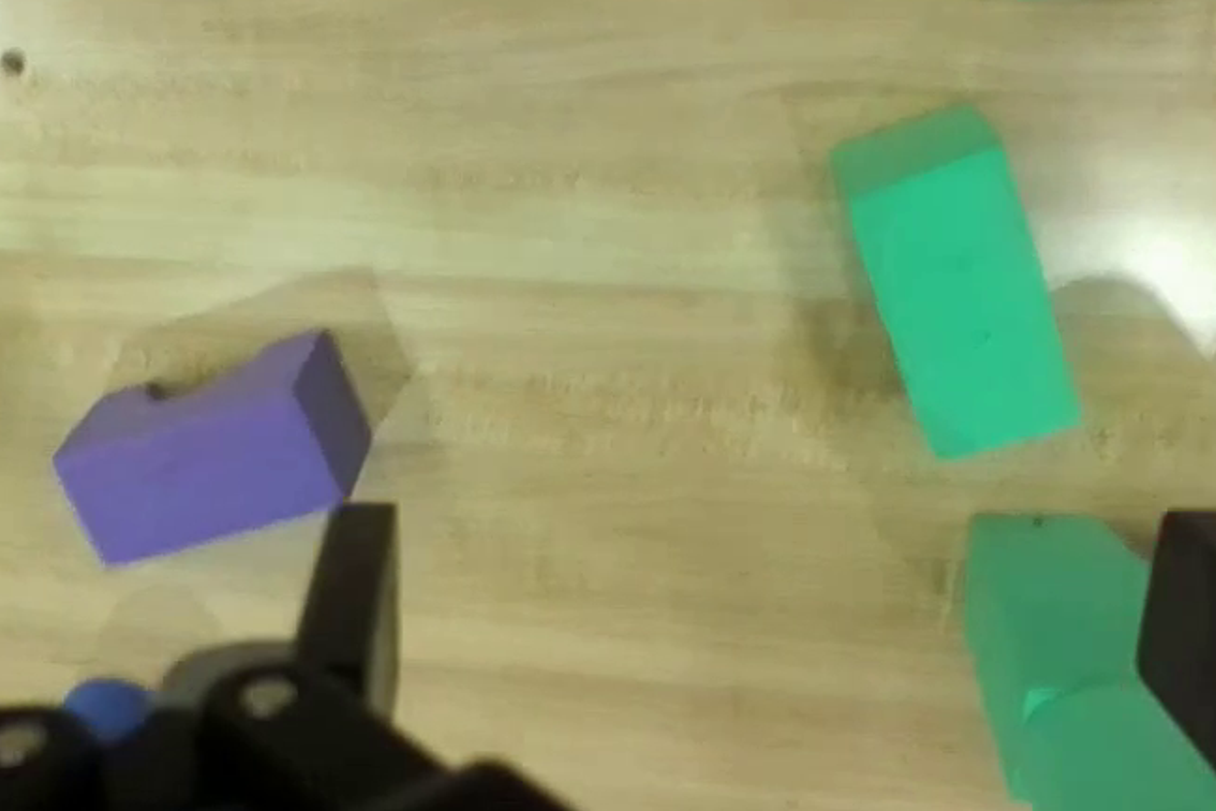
**Question:** Assess: is the purple bridge block at (201, 465) too wide for a finger spread of 8 cm? (Y/N)
**Answer:** N

**Question:** State which way the purple bridge block at (201, 465) must move sideways for it to be horizontally centred in the photo.
**Answer:** right

